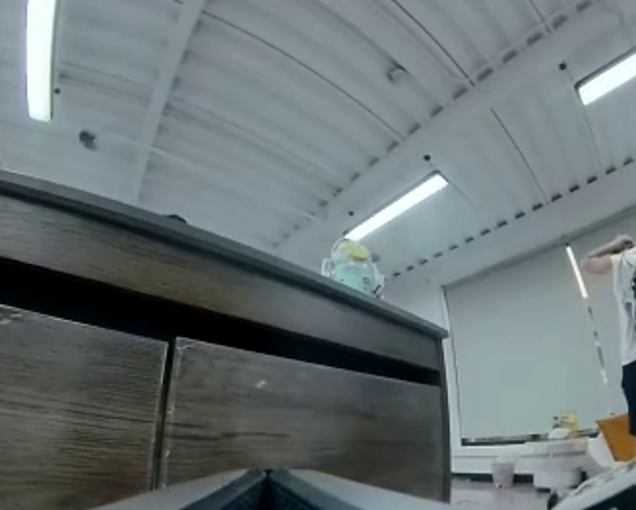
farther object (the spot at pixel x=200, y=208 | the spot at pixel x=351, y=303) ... spot at pixel x=200, y=208
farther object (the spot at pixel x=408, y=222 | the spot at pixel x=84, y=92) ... spot at pixel x=408, y=222
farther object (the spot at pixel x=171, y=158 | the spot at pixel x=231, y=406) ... spot at pixel x=171, y=158
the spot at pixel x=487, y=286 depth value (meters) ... 3.78
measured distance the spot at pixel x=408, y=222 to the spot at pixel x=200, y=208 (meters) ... 2.43
